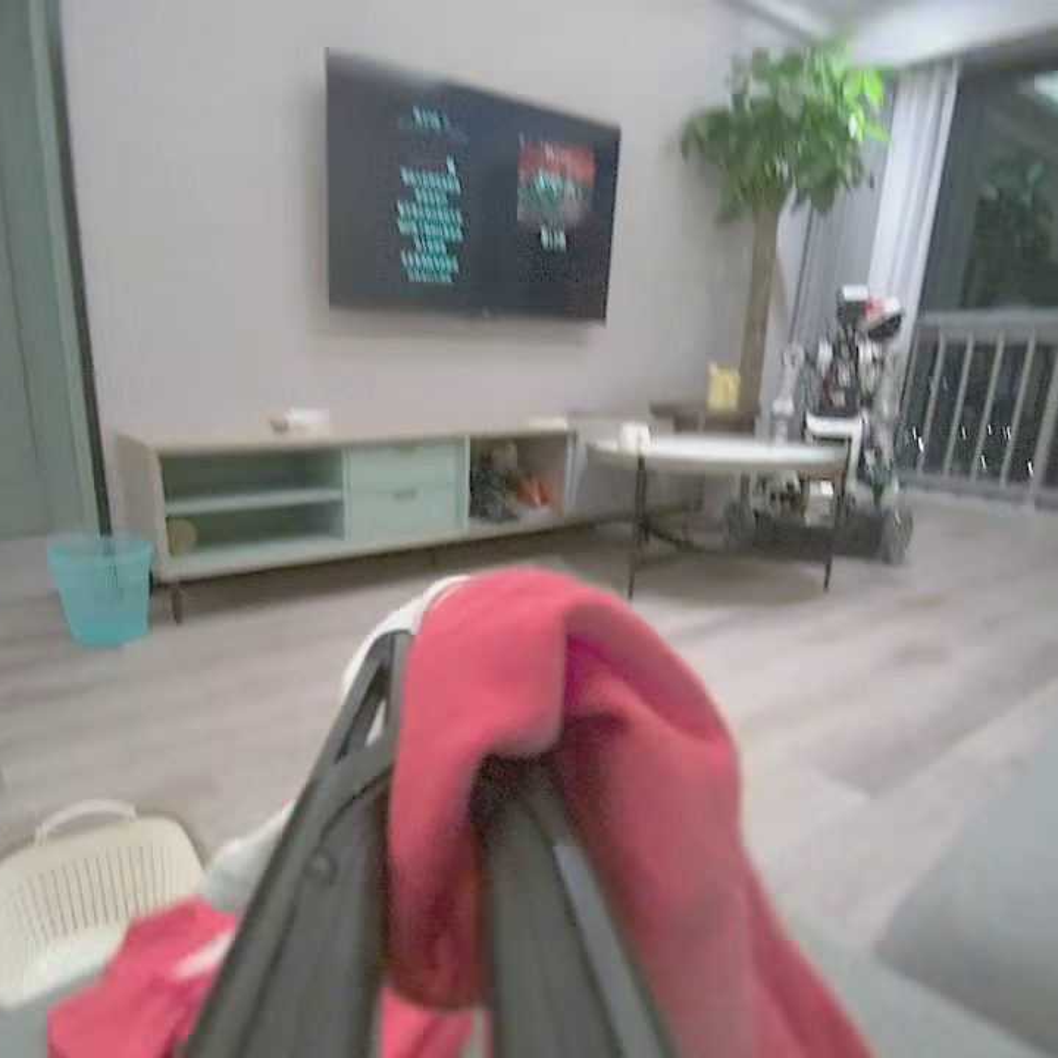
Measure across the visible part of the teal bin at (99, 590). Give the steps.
Real size ≈ 22.3 cm
Edges: (58, 590), (149, 590)
Apparent size = 149 - 58 = 91 px
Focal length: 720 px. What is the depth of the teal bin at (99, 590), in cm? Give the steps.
Distance from the camera = focal length * real size / apparent size = 720 * 22.3 / 91 = 176.4 cm
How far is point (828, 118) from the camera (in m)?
2.870
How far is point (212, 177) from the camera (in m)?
2.108
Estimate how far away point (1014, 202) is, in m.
3.242
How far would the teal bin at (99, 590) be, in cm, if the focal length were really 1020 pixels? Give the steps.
Distance from the camera = focal length * real size / apparent size = 1020 * 22.3 / 91 = 250.0 cm
